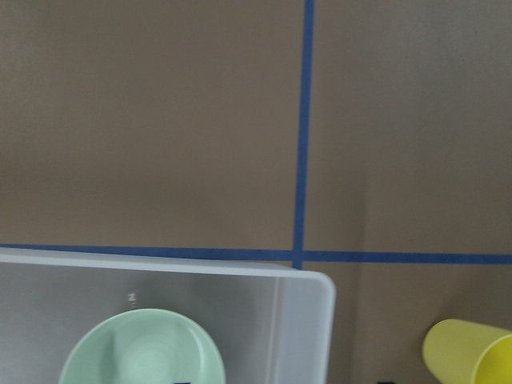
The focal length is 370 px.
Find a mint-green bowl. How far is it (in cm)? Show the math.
Location: (139, 346)
Endpoints: (76, 346), (215, 346)
Size in pixels = 215 - 76 = 139 px
Actual size ≈ 10.9 cm
Distance from the camera = focal length × actual size / size in pixels = 370 × 10.9 / 139 = 29.0 cm
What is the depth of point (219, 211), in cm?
32.2
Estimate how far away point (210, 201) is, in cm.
32.2
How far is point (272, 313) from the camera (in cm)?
32.6
